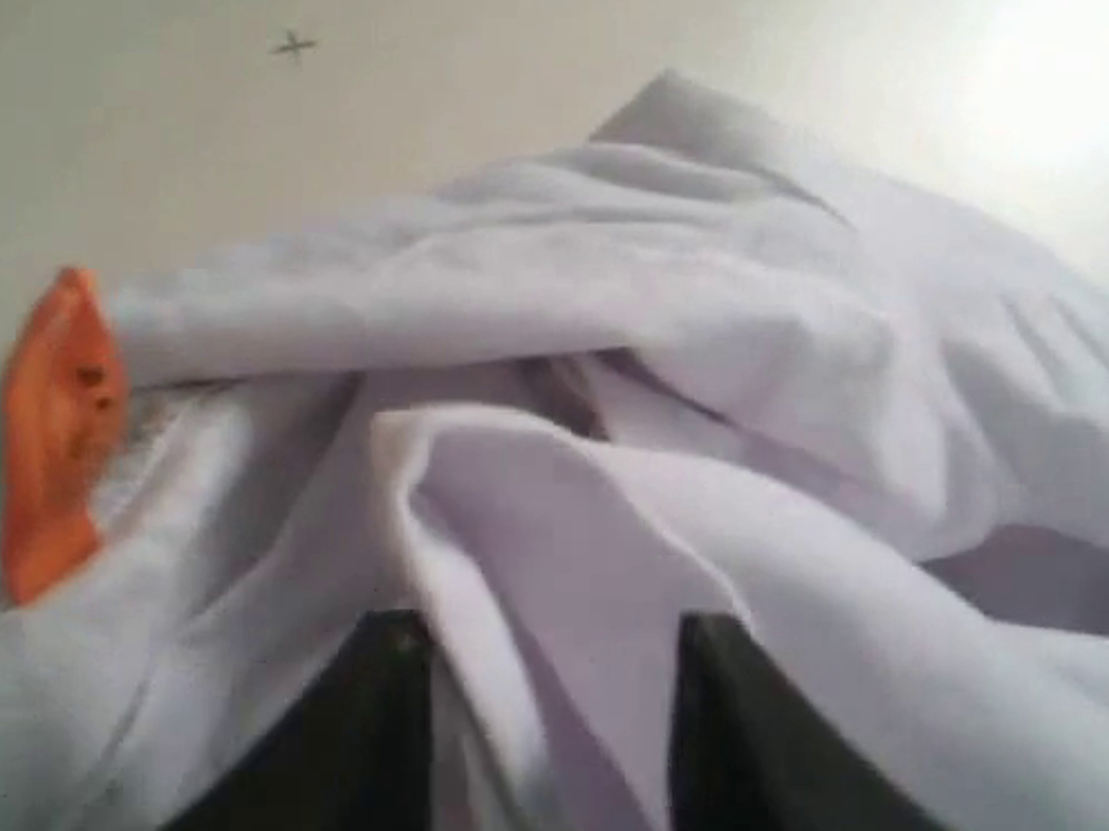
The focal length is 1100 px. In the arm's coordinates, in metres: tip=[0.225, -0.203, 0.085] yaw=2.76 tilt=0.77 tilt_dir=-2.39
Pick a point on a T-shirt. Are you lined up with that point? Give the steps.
T-shirt: at (733, 359)
Going straight down, the gripper lands at: (348, 723)
Gap right in the picture ≈ 0.046 m
Gap up in the picture ≈ 0.058 m
Picture right, in the arm's axes = (cos(yaw), sin(yaw)) = (cos(2.76), sin(2.76)) = (-0.928, 0.372)
Picture up, in the arm's axes = (-sin(yaw), cos(yaw)) = (-0.372, -0.928)
Move = gap right × picture right + gap up × picture up = 0.046 × (-0.928, 0.372) + 0.058 × (-0.372, -0.928) = (-0.064, -0.037) m
Goal = tip + move = (0.225, -0.203) + (-0.064, -0.037) = (0.161, -0.240) m
Length of the move = √((-0.064)² + (-0.037)²) = 0.074 m
Lined up (within 0.02 m)? 0.074 ≥ 0.02, so no
